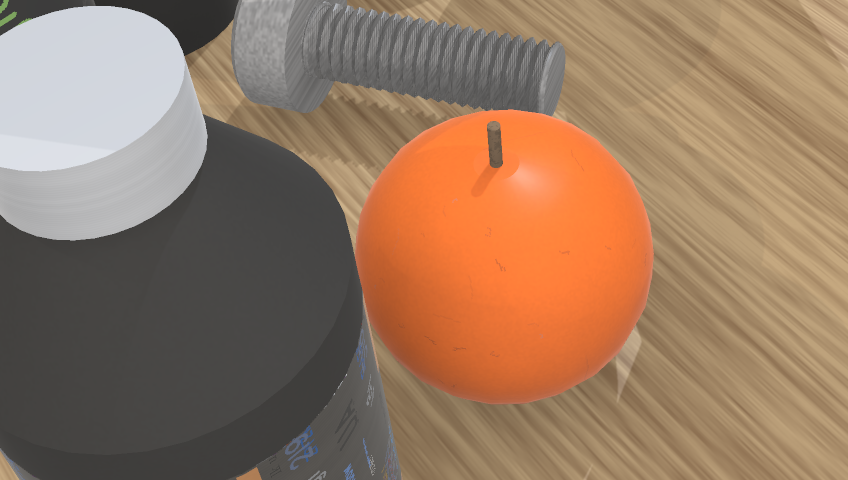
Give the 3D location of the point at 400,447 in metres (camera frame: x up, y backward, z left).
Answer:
(-0.044, -0.273, 0.005)

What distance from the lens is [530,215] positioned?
239 mm

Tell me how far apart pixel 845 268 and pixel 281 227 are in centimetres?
16.0

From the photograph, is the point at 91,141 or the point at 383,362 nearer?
the point at 91,141

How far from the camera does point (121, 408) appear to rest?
0.566ft

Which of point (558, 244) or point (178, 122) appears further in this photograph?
point (558, 244)

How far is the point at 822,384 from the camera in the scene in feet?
0.90

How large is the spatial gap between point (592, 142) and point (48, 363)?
0.12m

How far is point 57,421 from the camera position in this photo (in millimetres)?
174

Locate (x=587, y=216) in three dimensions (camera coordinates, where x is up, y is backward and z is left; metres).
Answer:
(0.004, -0.242, -0.031)

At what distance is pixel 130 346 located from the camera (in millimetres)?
170

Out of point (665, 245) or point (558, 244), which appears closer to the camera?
point (558, 244)

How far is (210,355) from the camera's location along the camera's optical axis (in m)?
0.17

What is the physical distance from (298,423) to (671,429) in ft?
0.36

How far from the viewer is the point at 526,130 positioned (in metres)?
0.25

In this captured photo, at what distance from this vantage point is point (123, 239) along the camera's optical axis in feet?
0.55

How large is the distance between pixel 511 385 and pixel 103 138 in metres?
0.12
